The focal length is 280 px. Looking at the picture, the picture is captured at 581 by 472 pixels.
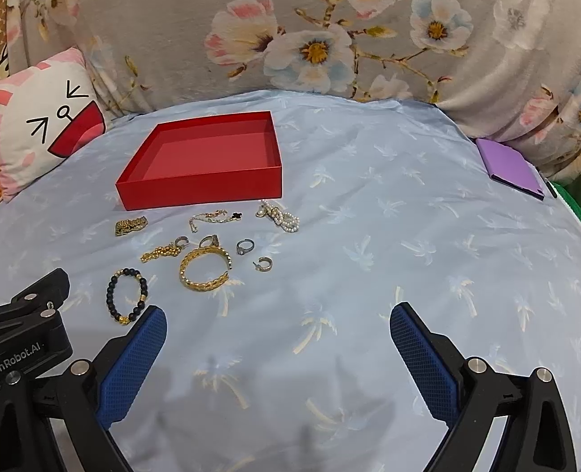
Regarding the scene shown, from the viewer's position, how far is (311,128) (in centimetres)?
55.0

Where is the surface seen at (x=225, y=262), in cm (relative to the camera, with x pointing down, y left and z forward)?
(2.9, 7.2, 30.3)

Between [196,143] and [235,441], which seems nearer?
[235,441]

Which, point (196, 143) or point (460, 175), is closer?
point (460, 175)

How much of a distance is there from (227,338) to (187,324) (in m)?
0.042

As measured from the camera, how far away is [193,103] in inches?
24.93

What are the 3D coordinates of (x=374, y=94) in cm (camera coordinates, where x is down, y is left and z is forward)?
(-36.9, -22.4, 64.2)

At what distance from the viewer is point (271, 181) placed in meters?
0.372

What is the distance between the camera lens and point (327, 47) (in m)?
0.545

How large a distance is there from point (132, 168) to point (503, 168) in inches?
30.01

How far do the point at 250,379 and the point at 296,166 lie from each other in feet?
1.126

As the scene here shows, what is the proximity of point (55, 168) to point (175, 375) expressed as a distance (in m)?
0.645

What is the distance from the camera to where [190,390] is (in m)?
0.196

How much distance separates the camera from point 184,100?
65.5 centimetres

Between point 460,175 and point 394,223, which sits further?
point 460,175

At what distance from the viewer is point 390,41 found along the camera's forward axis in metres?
0.507

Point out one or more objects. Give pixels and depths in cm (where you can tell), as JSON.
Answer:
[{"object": "floral blanket", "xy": [322, 19], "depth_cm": 48.1}, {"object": "black bead bracelet", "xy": [127, 295]}, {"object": "cat-face pillow", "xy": [40, 118]}, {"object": "pearl strand", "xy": [282, 217]}, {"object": "purple notebook", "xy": [511, 168], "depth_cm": 50.0}, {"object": "thin clover bracelet", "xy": [215, 217]}]

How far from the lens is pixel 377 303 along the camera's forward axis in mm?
263
